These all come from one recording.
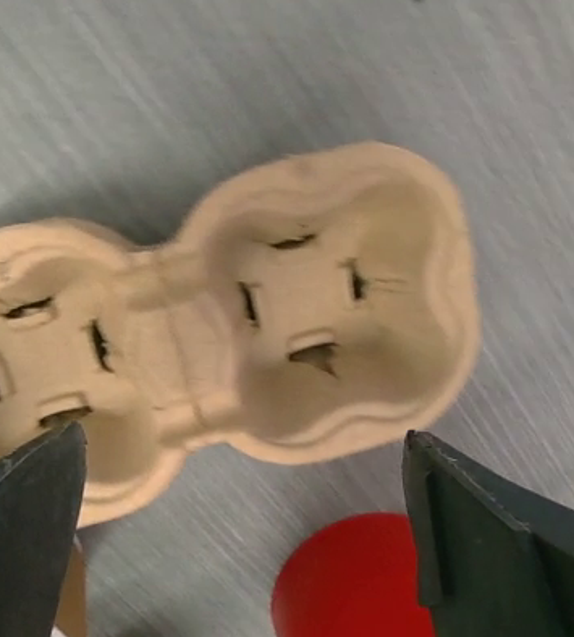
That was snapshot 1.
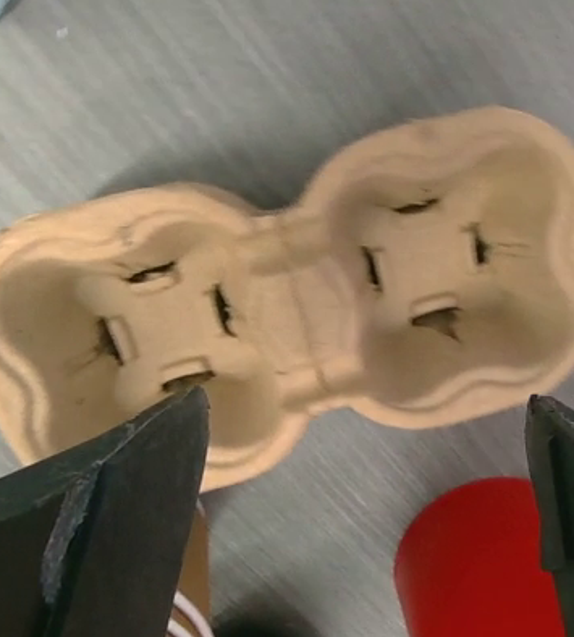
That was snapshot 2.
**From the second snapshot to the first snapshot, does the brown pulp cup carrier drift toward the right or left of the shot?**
Left

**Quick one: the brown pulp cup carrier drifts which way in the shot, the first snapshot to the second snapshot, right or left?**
Right

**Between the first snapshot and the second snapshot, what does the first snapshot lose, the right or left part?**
Left

